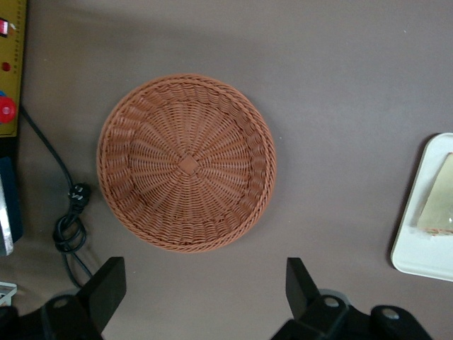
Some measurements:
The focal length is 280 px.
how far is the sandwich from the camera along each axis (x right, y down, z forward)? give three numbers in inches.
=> (15.0, 2.4, 19.4)
